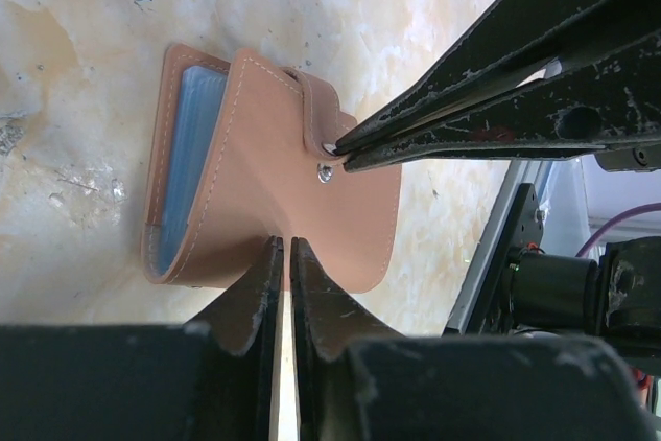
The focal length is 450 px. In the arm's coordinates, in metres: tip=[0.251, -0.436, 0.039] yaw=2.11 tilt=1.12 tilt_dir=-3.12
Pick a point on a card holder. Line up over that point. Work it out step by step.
Card holder: pixel (261, 198)
Going straight down, the gripper lands at: (235, 243)
Error right in the image: about -0.010 m (as if seen from straight overhead; perspective puts the point's pixel right of the landing spot)
Error up in the image: about 0.016 m
Image right, in the arm's axes = (cos(yaw), sin(yaw)) = (cos(2.11), sin(2.11)) = (-0.513, 0.858)
Image up, in the arm's axes = (-sin(yaw), cos(yaw)) = (-0.858, -0.513)
Move = error right * image right + error up * image up = -0.010 * (-0.513, 0.858) + 0.016 * (-0.858, -0.513) = (-0.009, -0.017) m
Goal = tip + move = (0.251, -0.436) + (-0.009, -0.017) = (0.242, -0.453) m
Distance to move = sqrt((-0.009)^2 + (-0.017)^2) = 0.019 m
Lined up already (within 0.02 m)? 0.019 < 0.02, so yes
